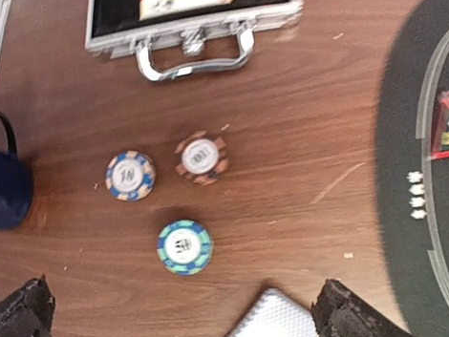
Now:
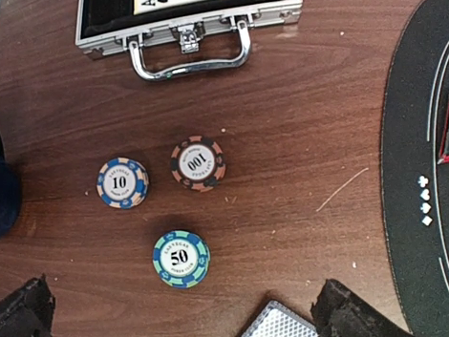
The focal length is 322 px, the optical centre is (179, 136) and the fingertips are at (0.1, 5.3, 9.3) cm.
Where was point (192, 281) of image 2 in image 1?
[195, 268]
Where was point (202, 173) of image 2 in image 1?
[205, 168]
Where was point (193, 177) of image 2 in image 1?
[195, 171]
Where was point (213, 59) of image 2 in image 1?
[216, 59]
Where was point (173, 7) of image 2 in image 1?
[178, 11]
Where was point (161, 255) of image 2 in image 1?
[166, 244]
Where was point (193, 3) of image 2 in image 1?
[197, 7]
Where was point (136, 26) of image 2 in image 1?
[144, 26]
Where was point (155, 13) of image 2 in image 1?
[161, 17]
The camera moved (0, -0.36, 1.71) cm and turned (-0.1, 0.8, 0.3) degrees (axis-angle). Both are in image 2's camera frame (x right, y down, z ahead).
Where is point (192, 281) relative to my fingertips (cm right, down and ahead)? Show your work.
In image 1: (195, 268)
Lens distortion: too large to triangulate
Depth by eye ≈ 21.6 cm
Right of the camera ≈ 1.0 cm
Down from the camera ≈ 10.4 cm
From the fingertips = (right, down, depth) - fingertips = (1.0, 10.4, 21.6) - (0.1, 5.3, 9.3) = (0.9, 5.1, 12.3) cm
Between the fingers? no
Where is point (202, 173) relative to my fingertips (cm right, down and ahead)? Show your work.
In image 1: (205, 168)
Lens distortion: small
Corrected for the turn = (205, 168) rotated by (0.1, -0.8, -0.3) degrees = (201, 167)
Disparity in y = 167 - 173 = -6 px, too small to triangulate
Depth by eye ≈ 23.5 cm
Right of the camera = (x - centre x) × depth / focal length = (202 - 179) × 23.5 / 322 = 1.7 cm
Down from the camera = (y - centre y) × depth / focal length = (173 - 136) × 23.5 / 322 = 2.7 cm
From the fingertips = (right, down, depth) - fingertips = (1.7, 2.7, 23.5) - (0.1, 5.3, 9.3) = (1.6, -2.6, 14.2) cm
Between the fingers? no
